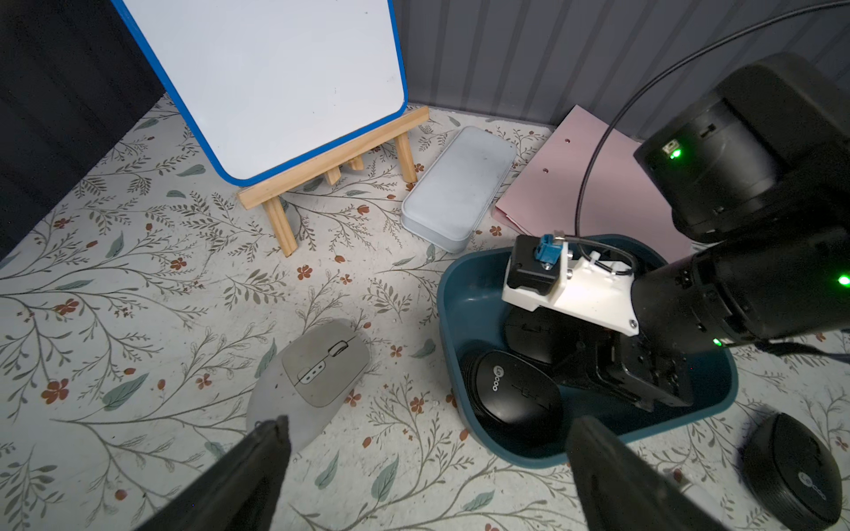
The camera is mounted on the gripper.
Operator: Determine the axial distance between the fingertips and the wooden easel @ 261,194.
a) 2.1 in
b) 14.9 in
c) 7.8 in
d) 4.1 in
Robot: c
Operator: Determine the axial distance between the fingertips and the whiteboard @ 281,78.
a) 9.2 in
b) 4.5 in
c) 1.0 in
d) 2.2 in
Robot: a
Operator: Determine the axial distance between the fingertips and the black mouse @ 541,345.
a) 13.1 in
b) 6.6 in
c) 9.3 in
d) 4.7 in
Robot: b
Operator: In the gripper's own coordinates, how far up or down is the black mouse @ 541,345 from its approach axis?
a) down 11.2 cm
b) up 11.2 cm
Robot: a
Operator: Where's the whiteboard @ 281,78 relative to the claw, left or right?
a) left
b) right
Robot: a
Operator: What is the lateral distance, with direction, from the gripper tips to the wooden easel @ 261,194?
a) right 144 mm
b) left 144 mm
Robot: b
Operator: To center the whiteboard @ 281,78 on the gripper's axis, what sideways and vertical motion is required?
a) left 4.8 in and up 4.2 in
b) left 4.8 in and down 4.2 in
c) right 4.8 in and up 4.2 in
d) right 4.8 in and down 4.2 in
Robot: a
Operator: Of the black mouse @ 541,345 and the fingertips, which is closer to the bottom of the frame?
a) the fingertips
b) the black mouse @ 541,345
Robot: a
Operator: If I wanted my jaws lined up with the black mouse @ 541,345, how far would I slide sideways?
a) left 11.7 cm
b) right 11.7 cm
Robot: b
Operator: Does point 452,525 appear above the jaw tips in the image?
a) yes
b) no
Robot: b
